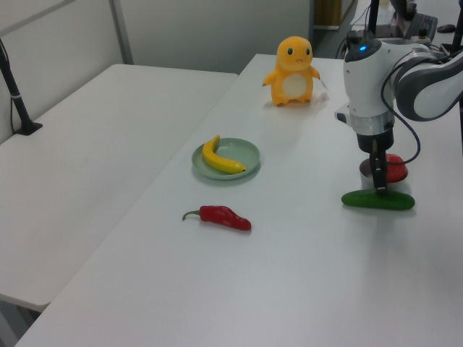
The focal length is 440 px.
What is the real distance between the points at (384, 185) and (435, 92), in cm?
27.3
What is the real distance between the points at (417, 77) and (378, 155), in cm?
22.8
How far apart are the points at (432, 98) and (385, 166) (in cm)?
24.8
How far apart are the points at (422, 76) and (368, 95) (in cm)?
11.8
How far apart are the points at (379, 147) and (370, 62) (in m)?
0.202
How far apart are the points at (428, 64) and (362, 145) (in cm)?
22.9
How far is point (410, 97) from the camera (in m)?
0.777
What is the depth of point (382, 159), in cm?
96.2
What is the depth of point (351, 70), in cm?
84.4
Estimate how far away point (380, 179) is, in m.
0.964
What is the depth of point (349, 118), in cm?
94.3
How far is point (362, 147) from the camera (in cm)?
96.6
